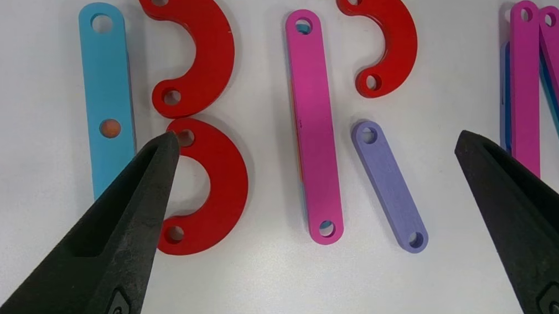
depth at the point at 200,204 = 19.7 centimetres.
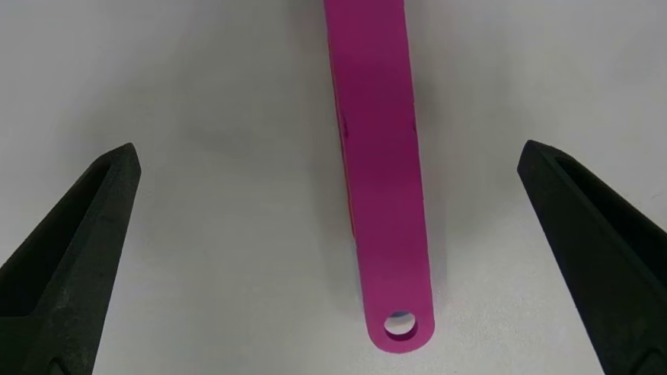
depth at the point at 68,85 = 13.8 centimetres.
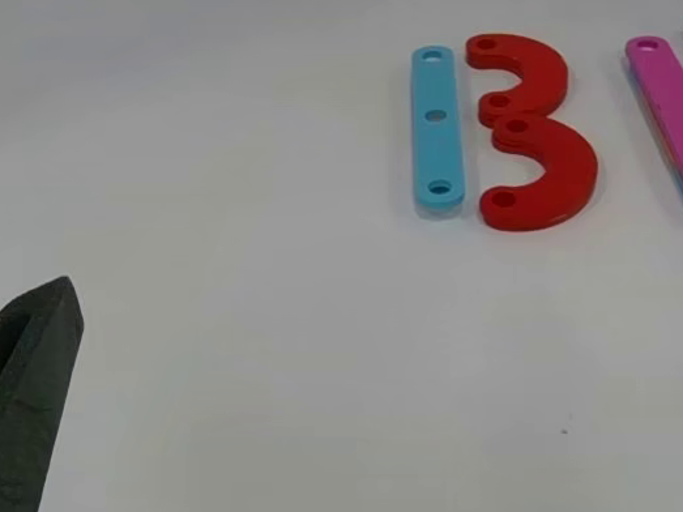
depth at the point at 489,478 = 24.9 centimetres.
